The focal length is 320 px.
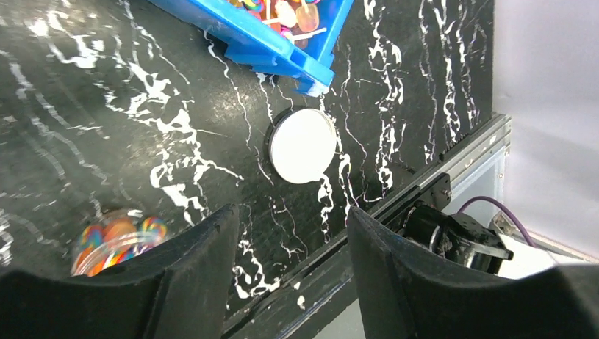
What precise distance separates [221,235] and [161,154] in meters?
0.196

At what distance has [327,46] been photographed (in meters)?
0.278

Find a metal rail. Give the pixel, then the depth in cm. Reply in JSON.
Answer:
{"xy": [475, 147], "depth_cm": 59.1}

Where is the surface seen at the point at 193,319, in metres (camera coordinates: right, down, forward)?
(-0.029, 0.041, 0.085)

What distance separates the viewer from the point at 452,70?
478mm

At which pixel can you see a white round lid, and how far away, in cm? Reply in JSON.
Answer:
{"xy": [302, 144], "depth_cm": 36.0}

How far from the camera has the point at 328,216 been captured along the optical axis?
42.6 centimetres

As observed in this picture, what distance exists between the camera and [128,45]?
24.4 cm

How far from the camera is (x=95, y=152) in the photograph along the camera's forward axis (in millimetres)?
253

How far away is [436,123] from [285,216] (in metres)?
0.288

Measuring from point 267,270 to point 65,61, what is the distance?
296 millimetres

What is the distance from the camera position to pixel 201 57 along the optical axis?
27.6cm

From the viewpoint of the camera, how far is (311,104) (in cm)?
35.5

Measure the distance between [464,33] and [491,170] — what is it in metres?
0.311

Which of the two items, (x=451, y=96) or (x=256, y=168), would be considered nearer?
(x=256, y=168)

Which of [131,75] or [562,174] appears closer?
[131,75]

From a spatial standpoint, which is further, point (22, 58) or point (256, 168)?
point (256, 168)

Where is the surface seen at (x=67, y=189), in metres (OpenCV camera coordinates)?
(-0.186, 0.016, 0.249)

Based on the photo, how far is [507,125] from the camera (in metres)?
0.619
